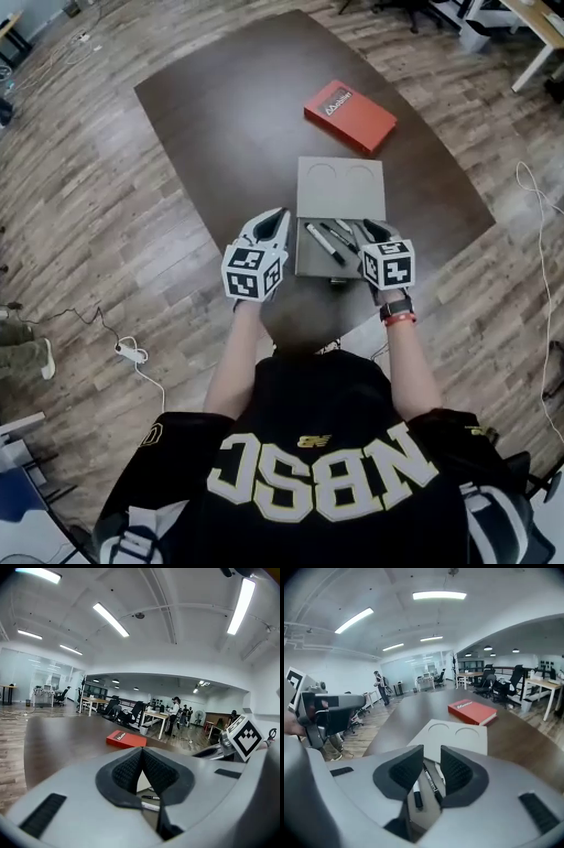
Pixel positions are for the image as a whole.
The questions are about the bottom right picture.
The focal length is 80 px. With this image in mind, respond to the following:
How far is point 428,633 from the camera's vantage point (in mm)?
3878

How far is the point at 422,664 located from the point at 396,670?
175.7 centimetres

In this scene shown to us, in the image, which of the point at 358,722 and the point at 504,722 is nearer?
the point at 504,722

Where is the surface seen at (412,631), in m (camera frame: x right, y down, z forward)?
(-0.728, -4.158, 3.530)

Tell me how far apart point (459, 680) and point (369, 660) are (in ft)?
18.567

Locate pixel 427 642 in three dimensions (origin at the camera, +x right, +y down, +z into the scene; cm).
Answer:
(18.4, -409.6, 438.7)

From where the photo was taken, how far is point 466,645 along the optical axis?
10.448 ft

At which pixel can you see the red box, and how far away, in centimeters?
[472, 711], 38.4 centimeters

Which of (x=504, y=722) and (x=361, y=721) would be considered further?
(x=361, y=721)

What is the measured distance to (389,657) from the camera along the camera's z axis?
194.85 inches

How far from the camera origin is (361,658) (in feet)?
12.441

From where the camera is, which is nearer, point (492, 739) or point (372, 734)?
point (492, 739)

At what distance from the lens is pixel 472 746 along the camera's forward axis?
200mm

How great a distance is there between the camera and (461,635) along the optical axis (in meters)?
3.232

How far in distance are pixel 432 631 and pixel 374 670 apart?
4306mm

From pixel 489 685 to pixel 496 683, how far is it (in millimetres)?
476

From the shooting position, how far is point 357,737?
1.813 metres

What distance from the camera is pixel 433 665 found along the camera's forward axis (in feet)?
16.817
